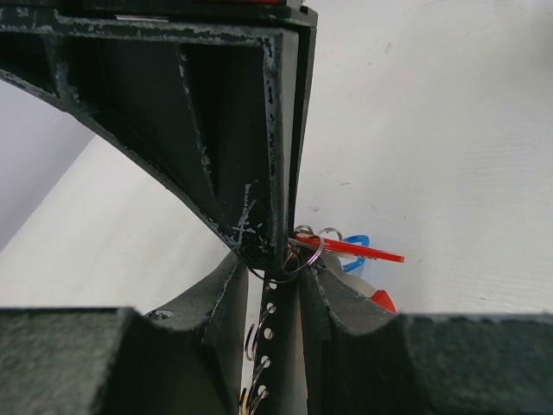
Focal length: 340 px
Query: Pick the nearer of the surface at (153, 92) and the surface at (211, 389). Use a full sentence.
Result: Of the surface at (211, 389) and the surface at (153, 92), the one nearer the lens is the surface at (211, 389).
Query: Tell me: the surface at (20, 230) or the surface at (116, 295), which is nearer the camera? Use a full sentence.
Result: Of the surface at (20, 230) and the surface at (116, 295), the shallower in depth is the surface at (116, 295).
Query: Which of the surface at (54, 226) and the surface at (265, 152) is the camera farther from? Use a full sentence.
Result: Of the two, the surface at (54, 226) and the surface at (265, 152), the farther is the surface at (54, 226).
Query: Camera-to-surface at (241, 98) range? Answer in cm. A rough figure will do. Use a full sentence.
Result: The surface at (241, 98) appears at a camera distance of 9 cm.
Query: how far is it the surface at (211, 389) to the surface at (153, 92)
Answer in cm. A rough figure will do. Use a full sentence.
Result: The direct distance between the surface at (211, 389) and the surface at (153, 92) works out to 8 cm.
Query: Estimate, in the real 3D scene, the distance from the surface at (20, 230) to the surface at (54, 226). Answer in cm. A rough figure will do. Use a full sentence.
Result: From the surface at (20, 230) to the surface at (54, 226) it is 10 cm.
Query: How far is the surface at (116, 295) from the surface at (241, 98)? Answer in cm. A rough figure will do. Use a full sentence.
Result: As the crow flies, the surface at (116, 295) to the surface at (241, 98) is 29 cm.
